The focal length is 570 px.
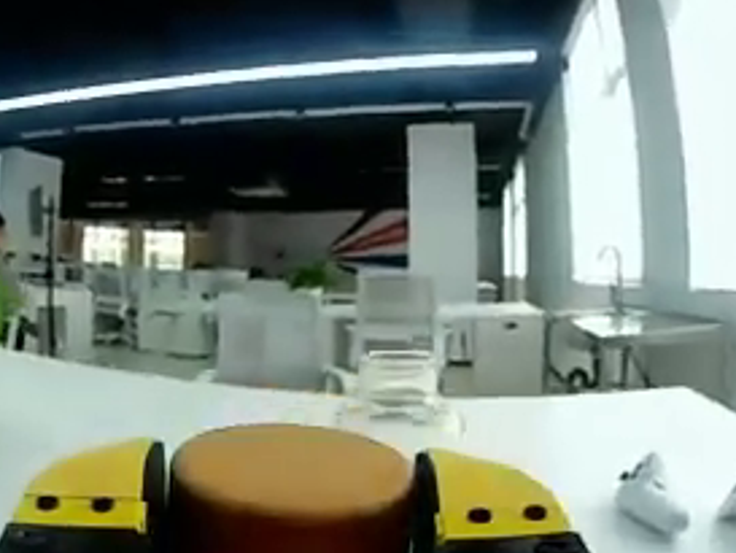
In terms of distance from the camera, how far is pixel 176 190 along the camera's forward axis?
5.20 metres

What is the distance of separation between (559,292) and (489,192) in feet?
5.41

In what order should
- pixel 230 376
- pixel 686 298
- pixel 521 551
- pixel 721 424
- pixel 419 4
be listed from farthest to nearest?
pixel 419 4 > pixel 230 376 > pixel 686 298 > pixel 721 424 > pixel 521 551

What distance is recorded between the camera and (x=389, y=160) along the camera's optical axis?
5462 mm

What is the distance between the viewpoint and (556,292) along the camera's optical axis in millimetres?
4591

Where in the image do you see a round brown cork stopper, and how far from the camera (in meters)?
[289, 516], 0.085 meters

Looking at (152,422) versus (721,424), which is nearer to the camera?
(721,424)

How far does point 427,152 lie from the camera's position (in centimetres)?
532.9

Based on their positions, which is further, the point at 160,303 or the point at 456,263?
the point at 456,263

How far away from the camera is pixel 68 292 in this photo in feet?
14.66

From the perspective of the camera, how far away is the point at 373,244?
5.34 m

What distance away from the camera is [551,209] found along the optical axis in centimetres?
470.8

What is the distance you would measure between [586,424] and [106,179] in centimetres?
531.9

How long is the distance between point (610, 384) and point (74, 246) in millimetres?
4821

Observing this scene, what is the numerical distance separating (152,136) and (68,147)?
924 millimetres

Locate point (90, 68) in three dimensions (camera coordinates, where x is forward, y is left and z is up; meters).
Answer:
(3.932, 2.201, 1.598)

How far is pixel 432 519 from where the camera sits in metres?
0.09

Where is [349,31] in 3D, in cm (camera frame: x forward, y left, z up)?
(364.4, 10.9, 166.3)
